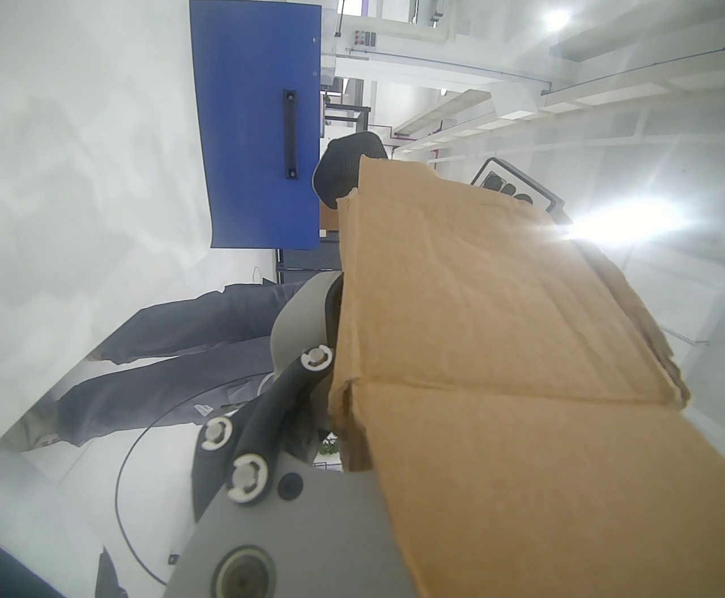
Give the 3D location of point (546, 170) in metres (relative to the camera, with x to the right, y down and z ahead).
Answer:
(3.293, -2.166, 4.425)

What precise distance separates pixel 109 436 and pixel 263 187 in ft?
4.05

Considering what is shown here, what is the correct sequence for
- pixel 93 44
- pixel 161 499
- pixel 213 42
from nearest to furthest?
1. pixel 93 44
2. pixel 213 42
3. pixel 161 499

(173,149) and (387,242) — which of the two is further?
(173,149)

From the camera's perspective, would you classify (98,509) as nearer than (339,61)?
Yes

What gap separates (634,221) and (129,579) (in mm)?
5776

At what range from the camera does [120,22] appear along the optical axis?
0.20 metres

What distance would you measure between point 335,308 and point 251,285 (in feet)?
2.93

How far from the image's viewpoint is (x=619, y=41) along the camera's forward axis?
314.4 centimetres

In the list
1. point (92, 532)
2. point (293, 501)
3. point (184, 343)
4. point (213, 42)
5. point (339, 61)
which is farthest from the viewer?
point (339, 61)

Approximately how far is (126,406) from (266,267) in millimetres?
3304

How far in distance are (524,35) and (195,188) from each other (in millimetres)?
6066

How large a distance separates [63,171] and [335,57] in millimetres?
5693

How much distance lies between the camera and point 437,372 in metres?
0.07

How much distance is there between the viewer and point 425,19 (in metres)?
4.18

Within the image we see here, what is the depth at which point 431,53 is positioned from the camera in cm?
412.8

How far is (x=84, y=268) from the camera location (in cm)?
19.2

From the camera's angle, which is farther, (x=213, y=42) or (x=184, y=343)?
(x=184, y=343)

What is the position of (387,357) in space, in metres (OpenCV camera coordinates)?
(0.009, 0.014, 0.068)

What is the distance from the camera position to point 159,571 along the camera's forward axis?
4.131 ft

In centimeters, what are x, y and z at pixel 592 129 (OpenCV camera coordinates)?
(360.1, -253.6, 376.3)

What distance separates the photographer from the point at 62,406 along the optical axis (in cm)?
69.3

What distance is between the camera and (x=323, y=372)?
79 mm
